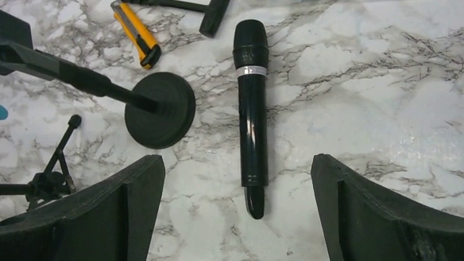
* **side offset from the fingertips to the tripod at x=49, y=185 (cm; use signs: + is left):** +26
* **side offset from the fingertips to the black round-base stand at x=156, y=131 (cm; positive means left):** +12
